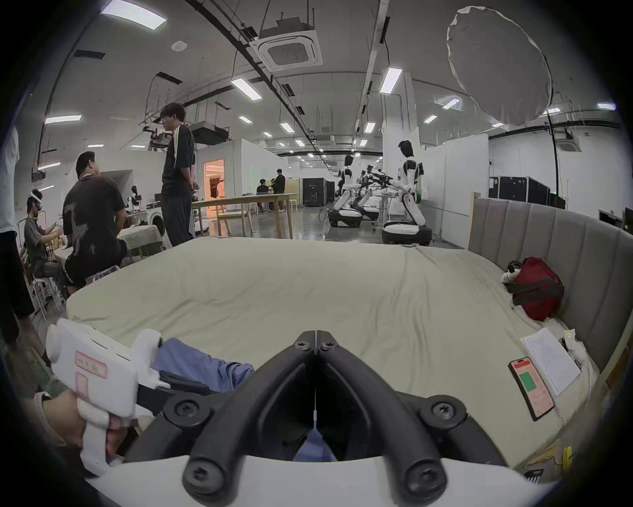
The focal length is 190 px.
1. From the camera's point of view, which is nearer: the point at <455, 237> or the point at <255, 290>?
the point at <255, 290>
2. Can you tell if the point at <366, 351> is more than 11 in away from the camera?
yes
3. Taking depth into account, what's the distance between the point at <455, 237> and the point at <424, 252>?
88.5 in
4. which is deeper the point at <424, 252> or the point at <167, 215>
the point at <167, 215>
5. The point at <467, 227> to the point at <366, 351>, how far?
113.3 in
